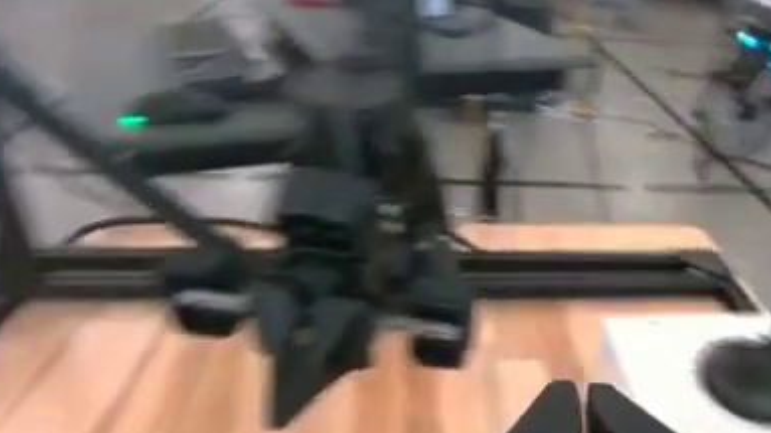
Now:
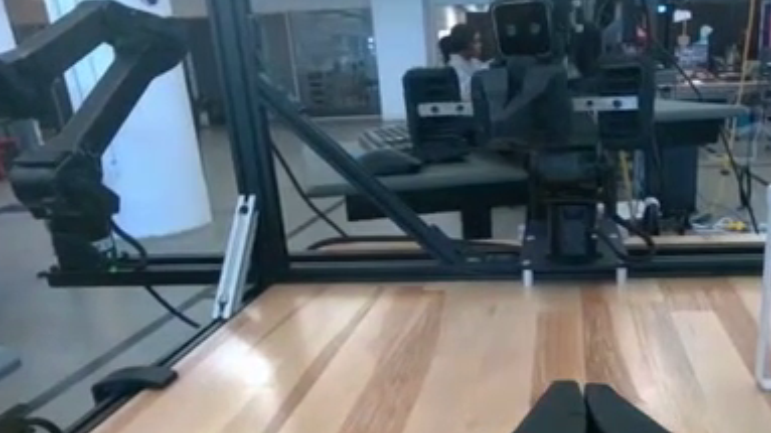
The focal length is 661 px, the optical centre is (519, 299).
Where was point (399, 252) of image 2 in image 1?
[192, 256]
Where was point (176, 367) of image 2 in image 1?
out of view
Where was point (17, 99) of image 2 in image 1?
out of view
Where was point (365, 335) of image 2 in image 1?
[146, 402]
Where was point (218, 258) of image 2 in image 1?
out of view
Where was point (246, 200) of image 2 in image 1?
out of view
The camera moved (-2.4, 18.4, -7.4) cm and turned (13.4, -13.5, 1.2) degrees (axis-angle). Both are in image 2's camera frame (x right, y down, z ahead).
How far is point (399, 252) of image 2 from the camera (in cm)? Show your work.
Same point in image 1: (192, 256)
Lens distortion: small
Corrected for the turn = (192, 256) rotated by (-13.4, 13.5, -1.2) degrees = (367, 414)
Disparity in y = 414 - 252 = 162 px
Pixels from centre = 414 - 299 = 115 px
Depth = (focal length * move down - pixels from centre * move ahead) / disparity = (661 * 18.4 - 115 * (-7.4)) / 162 = (12162.4 - (-851)) / 162 = 13013.4 / 162 = 80.3 cm
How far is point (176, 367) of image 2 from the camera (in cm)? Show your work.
Same point in image 1: out of view, so can't triangulate
Depth ~ 57.2 cm
